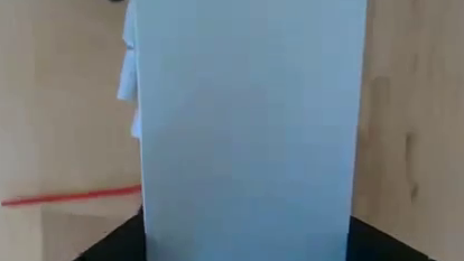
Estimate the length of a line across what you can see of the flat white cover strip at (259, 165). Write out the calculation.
Physical size ≈ 4.8 cm
Edge pixels: (141, 165), (353, 165)
Size in the image = 353 − 141 = 212 px
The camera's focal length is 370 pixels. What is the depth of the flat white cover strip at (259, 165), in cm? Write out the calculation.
Depth = focal length × physical size / size in the image = 370 × 4.8 / 212 = 8.4 cm
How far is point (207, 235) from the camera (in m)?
0.08
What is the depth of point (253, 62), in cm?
7.8
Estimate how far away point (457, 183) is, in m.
0.12
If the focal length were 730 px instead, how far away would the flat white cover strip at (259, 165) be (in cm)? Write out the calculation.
Depth = focal length × physical size / size in the image = 730 × 4.8 / 212 = 16.5 cm
